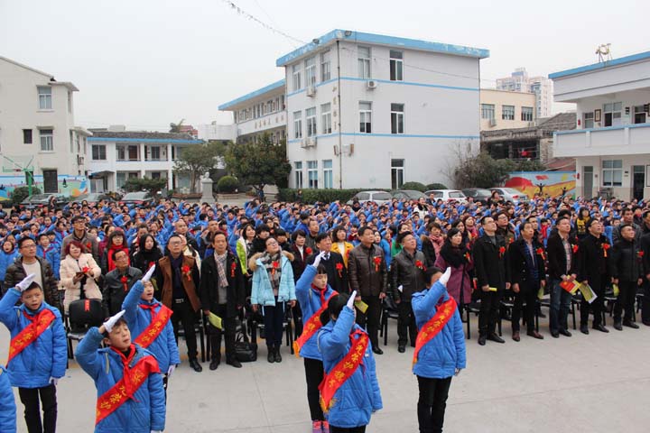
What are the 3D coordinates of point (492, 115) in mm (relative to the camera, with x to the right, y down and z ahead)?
(14962, -8994, 45688)

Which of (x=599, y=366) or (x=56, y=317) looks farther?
(x=599, y=366)

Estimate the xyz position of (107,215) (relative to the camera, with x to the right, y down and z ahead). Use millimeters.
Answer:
(-5281, -33, 12438)

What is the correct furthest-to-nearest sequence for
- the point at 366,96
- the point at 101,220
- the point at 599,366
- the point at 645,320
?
the point at 366,96
the point at 101,220
the point at 645,320
the point at 599,366

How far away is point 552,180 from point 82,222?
26969 millimetres

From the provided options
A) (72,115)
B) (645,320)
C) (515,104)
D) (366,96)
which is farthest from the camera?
(515,104)

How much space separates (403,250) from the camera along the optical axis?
21.6ft

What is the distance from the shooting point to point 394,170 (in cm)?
3025

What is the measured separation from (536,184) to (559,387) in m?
26.1

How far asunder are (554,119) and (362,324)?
38.8m

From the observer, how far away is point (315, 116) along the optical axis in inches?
1209

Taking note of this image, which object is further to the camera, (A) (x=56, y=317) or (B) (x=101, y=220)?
(B) (x=101, y=220)

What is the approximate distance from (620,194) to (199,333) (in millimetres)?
23941

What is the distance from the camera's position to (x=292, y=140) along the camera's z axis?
110ft

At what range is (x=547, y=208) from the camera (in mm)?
13727

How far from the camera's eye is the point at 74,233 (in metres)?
8.09

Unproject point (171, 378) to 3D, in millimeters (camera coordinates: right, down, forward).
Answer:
(-1696, 1796, 5668)

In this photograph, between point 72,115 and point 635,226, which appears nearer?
point 635,226

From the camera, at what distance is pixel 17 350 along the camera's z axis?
392 centimetres

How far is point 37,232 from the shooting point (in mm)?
10109

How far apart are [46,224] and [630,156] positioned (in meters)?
24.5

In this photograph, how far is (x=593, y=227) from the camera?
7.25 meters

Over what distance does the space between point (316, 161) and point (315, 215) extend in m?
20.3
